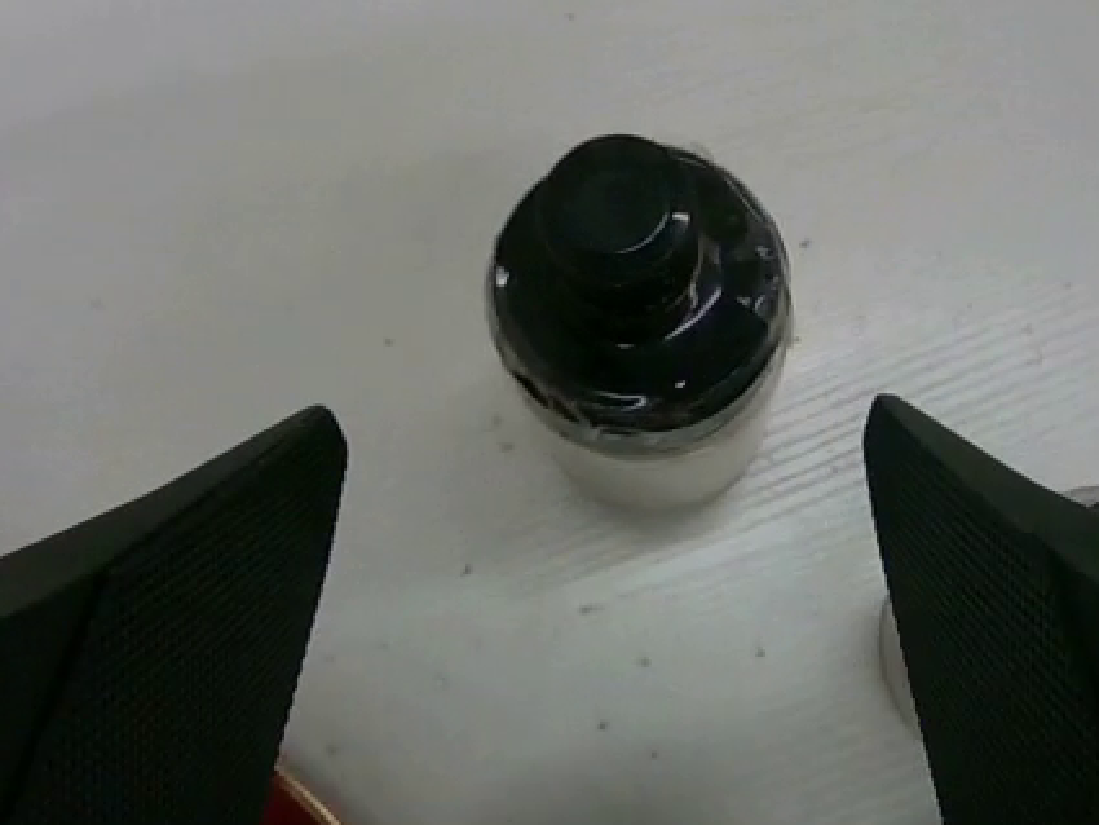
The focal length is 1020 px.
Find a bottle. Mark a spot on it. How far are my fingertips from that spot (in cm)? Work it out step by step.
Where the fingertips would meet: at (601, 425), depth ≈ 14.9 cm
Bottle: at (640, 290), depth ≈ 16.9 cm
Ahead = object depth - fingertip depth = 16.9 - 14.9 = 2.0 cm
Right of the fingertips ≈ 0.6 cm
Down from the fingertips ≈ -2.0 cm
Total distance = √(ahead² + right² + down²) = √(2.0² + 0.6² + (-2.0)²) = 2.9 cm
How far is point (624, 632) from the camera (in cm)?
27.6
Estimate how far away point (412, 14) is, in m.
0.342
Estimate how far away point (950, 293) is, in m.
0.302
